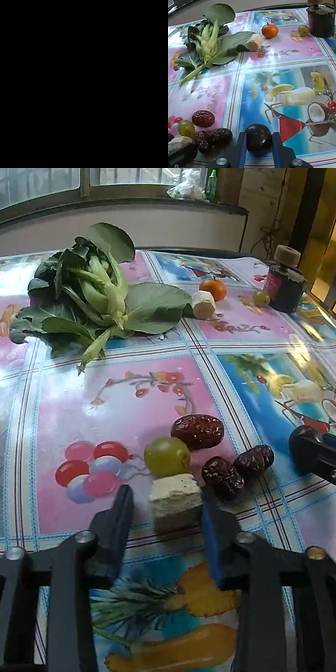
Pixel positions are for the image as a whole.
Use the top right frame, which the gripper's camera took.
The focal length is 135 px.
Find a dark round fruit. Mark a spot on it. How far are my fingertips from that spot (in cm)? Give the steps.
Where the fingertips would meet: at (259, 140), depth ≈ 12.9 cm
Dark round fruit: at (259, 138), depth ≈ 10.7 cm
Ahead = object depth − fingertip depth = 10.7 − 12.9 = -2.2 cm
Right of the fingertips ≈ -0.1 cm
Down from the fingertips ≈ -0.8 cm
Distance = √(ahead² + right² + down²) = √((-2.2)² + (-0.1)² + (-0.8)²) = 2.3 cm
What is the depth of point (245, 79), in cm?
18.4
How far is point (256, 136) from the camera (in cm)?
10.8
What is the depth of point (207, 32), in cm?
23.6
